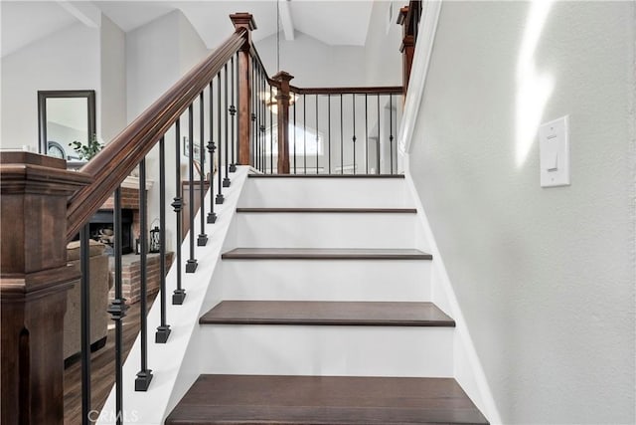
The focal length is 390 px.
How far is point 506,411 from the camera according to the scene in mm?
953

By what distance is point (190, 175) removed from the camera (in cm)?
155

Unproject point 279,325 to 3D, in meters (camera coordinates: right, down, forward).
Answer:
(-0.13, 0.38, 1.30)

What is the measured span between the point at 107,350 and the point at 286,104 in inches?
102

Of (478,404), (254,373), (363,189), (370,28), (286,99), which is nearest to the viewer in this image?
(478,404)

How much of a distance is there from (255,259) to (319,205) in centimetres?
73

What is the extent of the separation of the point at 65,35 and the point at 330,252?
5.93 meters

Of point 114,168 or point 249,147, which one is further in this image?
point 249,147

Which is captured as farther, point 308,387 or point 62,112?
point 62,112

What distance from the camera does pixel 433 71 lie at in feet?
5.24

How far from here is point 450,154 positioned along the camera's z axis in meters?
1.40

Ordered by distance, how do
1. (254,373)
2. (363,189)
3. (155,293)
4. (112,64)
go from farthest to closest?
(112,64) → (155,293) → (363,189) → (254,373)

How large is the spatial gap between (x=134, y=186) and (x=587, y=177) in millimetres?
5910

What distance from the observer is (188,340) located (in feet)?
3.90

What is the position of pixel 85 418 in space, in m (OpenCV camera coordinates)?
(-0.46, 0.41, 0.77)

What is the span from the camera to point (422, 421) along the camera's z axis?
3.26ft

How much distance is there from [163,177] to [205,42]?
24.5 feet

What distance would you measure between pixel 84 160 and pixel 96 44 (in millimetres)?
1744

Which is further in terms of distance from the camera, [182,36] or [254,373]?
[182,36]

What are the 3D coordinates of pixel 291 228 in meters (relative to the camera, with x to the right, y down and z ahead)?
(-0.13, 0.08, 1.90)

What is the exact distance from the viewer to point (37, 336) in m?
0.54

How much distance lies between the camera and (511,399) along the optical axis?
93cm

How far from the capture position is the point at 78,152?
536 centimetres
